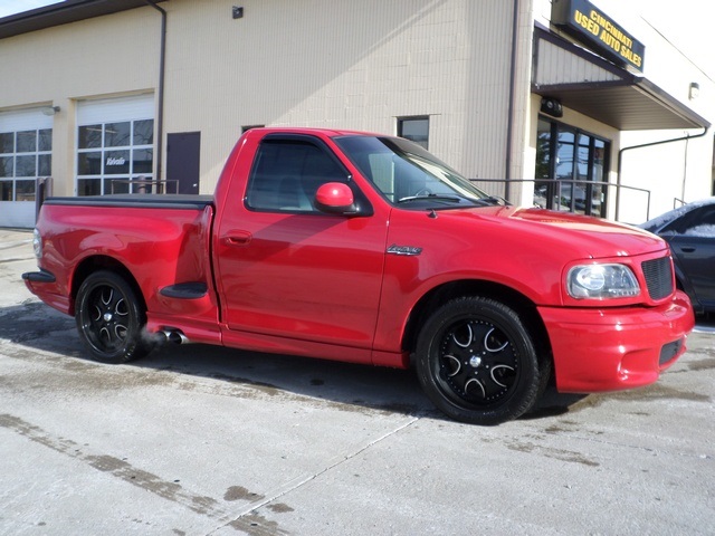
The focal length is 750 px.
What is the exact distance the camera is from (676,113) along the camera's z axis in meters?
14.6

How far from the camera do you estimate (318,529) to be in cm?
314

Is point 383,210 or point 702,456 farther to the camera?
point 383,210

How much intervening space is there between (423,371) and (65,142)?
18.0 meters

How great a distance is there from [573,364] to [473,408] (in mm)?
673

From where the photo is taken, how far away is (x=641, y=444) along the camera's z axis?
4148 mm

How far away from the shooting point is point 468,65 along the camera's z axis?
43.2 feet

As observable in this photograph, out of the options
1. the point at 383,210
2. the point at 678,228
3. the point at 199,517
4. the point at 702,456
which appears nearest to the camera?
the point at 199,517

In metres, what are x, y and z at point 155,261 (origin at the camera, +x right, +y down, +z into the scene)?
(-1.52, -0.05, 5.69)

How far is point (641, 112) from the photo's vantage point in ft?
47.7

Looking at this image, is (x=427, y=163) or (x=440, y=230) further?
(x=427, y=163)

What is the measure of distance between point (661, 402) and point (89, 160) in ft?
59.1

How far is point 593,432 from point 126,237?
369 centimetres

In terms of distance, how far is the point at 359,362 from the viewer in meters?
4.83

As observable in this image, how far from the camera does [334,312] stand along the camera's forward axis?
4.81 metres

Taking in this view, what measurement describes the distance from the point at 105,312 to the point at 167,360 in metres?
0.64

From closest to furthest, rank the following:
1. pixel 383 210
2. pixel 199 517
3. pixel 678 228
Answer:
1. pixel 199 517
2. pixel 383 210
3. pixel 678 228

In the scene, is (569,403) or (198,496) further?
(569,403)

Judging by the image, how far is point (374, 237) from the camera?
4.66 metres

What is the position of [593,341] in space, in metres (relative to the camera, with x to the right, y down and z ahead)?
(1.27, 0.39, 4.05)

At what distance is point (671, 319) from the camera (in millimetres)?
4344

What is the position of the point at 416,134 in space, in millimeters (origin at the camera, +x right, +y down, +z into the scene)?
(1090, -2481, 14023)

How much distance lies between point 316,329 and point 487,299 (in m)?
1.17
